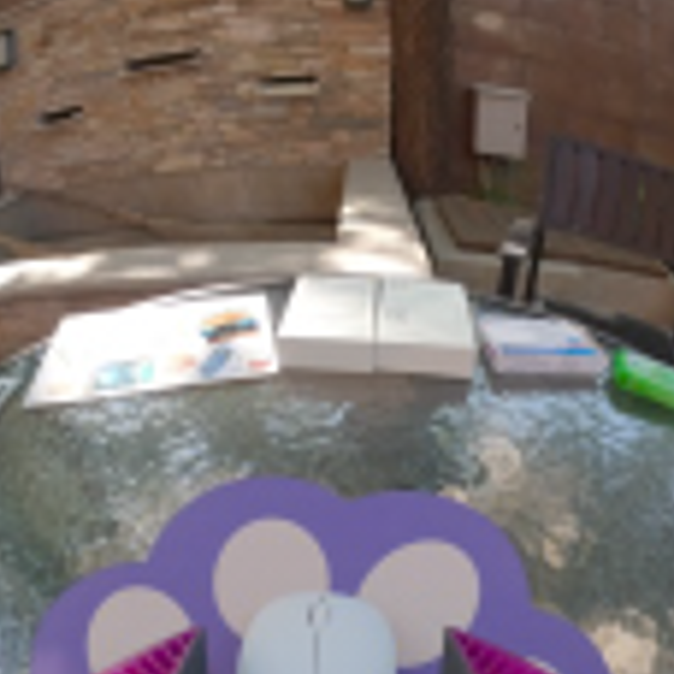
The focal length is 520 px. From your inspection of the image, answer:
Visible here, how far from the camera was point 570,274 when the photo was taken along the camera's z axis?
2.08 meters

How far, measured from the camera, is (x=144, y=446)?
0.33 meters

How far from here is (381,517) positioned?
10.88 inches

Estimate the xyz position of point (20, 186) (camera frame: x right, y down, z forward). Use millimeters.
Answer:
(-2162, -1186, 3031)

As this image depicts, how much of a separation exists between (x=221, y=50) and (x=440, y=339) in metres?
2.91

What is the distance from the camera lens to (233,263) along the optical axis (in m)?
1.35

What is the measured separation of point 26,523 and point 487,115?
123.21 inches

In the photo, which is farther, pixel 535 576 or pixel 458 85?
pixel 458 85

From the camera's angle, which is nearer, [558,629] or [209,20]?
[558,629]

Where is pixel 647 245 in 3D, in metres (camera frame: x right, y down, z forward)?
(0.792, -0.278, 1.149)

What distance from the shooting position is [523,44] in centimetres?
271.8

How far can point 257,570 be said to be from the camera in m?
0.24

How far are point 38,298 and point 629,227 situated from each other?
1630 millimetres

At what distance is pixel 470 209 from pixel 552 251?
59.9cm

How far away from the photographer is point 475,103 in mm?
2811

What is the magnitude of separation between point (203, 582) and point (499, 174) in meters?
3.33

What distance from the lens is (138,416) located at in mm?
356

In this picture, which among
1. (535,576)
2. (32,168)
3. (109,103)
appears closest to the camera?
(535,576)

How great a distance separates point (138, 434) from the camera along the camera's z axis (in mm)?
339

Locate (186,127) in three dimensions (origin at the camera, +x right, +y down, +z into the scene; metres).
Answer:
(-0.882, -1.321, 2.882)

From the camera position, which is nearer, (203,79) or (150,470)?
(150,470)

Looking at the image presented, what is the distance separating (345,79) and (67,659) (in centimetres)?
303.3

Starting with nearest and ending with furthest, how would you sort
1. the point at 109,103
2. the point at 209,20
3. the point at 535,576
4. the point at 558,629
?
1. the point at 558,629
2. the point at 535,576
3. the point at 209,20
4. the point at 109,103
